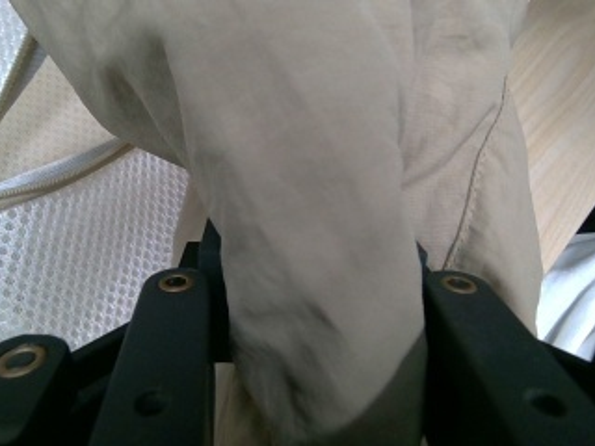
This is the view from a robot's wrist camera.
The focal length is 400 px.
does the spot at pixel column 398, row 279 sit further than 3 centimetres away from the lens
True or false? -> true
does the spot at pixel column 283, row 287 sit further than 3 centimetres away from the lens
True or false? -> true
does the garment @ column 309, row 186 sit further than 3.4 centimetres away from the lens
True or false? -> true
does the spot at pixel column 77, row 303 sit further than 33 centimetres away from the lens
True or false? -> false
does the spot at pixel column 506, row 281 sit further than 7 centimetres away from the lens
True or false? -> true
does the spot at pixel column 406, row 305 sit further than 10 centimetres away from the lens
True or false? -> false
